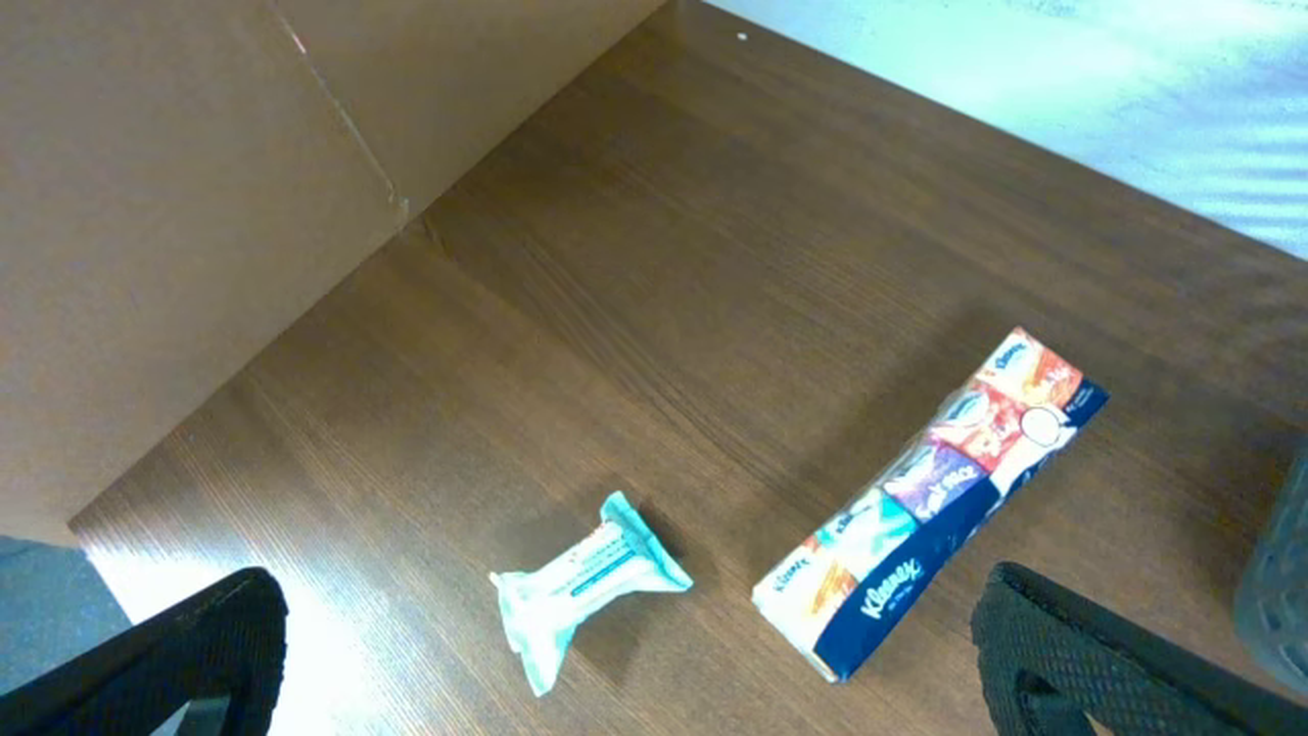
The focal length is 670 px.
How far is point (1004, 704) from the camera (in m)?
0.092
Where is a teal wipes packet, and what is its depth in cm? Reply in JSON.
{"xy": [616, 563], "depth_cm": 43.7}
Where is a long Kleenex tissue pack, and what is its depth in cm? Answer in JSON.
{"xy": [838, 593], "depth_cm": 40.2}
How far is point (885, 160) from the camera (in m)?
0.622
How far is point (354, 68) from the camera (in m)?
0.529
